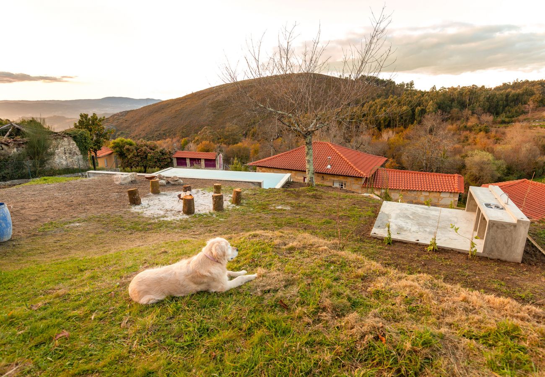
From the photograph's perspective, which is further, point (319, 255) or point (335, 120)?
point (335, 120)

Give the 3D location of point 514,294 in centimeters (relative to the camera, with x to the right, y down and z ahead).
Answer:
(303, 133, 313)

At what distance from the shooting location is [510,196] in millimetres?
17625

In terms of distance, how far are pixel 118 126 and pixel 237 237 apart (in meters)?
76.3

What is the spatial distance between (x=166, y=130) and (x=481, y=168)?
2328 inches

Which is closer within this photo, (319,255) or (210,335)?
(210,335)

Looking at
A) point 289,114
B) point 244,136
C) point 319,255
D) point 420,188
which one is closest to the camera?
point 319,255

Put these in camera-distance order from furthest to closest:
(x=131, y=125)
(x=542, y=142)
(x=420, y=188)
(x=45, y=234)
1. (x=131, y=125)
2. (x=542, y=142)
3. (x=420, y=188)
4. (x=45, y=234)

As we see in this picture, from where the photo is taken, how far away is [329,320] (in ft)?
8.26

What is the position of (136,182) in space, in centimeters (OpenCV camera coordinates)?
(-622, -30, 1141)

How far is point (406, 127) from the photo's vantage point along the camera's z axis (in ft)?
150

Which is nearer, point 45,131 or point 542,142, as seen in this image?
point 45,131

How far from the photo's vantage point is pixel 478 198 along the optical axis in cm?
526

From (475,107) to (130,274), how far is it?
6174 cm

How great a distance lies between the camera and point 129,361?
2.11 m

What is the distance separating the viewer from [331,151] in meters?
21.6

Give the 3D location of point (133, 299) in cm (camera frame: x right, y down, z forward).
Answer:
(-160, 129, 288)

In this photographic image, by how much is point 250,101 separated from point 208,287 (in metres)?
8.47

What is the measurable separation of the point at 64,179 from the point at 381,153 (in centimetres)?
3447

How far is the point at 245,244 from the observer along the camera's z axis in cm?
459

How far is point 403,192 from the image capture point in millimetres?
18438

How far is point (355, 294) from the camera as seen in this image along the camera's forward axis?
2.99 metres

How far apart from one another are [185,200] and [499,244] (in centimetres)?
711
